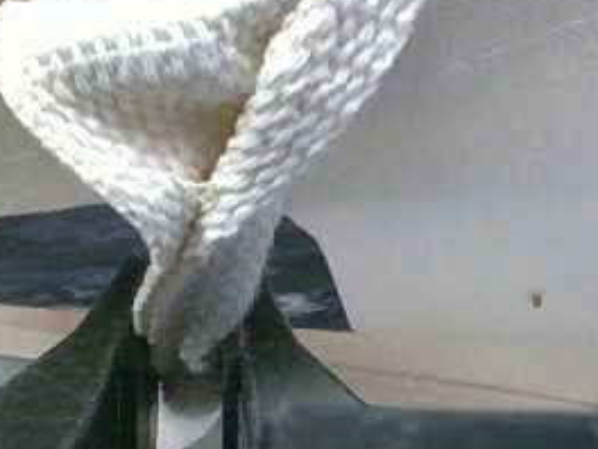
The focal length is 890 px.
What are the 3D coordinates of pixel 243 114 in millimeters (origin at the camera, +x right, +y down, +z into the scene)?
(-5, -10, 84)

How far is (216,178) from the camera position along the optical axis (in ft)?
0.29

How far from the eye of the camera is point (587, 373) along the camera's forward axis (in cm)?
34.4

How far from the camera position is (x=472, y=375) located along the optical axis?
1.133 ft

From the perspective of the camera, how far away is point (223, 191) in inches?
3.47

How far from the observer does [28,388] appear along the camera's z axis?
0.09 m

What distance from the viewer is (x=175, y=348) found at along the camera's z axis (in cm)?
11.7

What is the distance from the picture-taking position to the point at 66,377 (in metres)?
0.09

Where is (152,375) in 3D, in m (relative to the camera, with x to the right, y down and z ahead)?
(-0.020, 0.020, 0.118)

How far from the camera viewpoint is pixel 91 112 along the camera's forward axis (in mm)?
82

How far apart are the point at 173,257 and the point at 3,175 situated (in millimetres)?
37

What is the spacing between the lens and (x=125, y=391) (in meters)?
0.10

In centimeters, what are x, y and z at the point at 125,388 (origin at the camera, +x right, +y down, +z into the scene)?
(-1.9, 1.8, 9.7)
